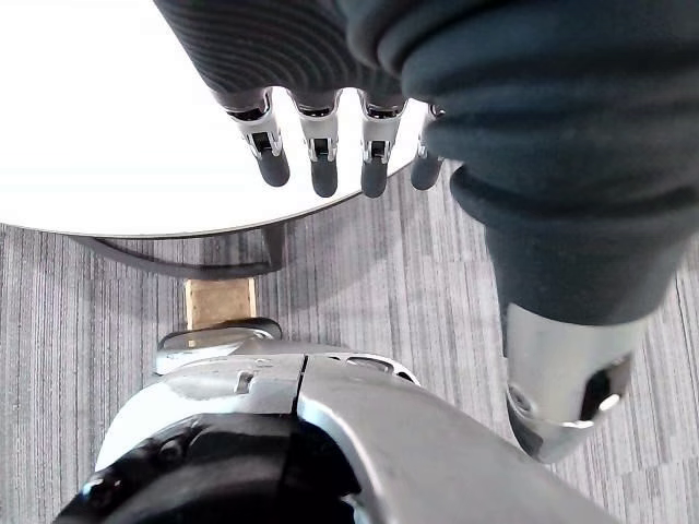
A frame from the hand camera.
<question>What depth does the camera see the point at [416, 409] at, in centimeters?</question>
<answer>about 9.5 centimeters</answer>
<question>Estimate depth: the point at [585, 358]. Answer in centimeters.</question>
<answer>about 7.6 centimeters</answer>
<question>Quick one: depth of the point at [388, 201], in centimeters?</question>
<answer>about 66.0 centimeters</answer>
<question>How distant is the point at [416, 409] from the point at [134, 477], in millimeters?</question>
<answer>about 81 millimeters</answer>
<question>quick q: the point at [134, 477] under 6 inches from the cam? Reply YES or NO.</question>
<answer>YES</answer>
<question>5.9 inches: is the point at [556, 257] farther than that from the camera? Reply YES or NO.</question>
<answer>NO</answer>
